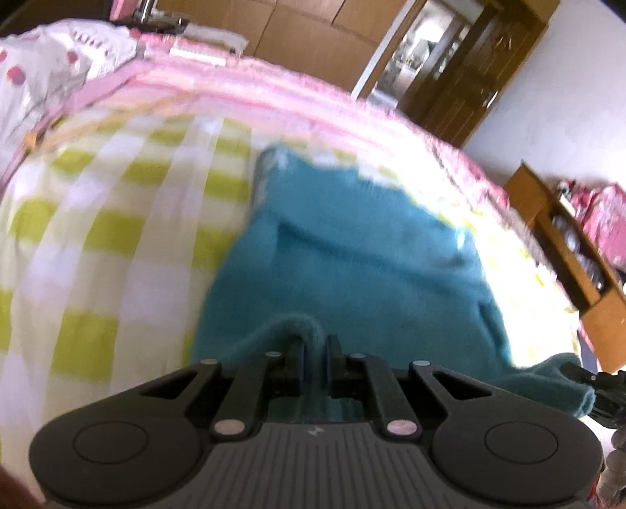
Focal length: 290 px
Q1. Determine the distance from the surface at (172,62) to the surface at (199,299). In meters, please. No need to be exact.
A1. 0.82 m

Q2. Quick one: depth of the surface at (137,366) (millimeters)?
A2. 176 mm

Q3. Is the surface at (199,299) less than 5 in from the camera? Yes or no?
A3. no

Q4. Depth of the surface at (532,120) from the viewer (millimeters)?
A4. 1679 mm

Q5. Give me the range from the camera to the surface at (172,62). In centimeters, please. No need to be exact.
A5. 66 cm

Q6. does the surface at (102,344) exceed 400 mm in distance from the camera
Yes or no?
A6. no

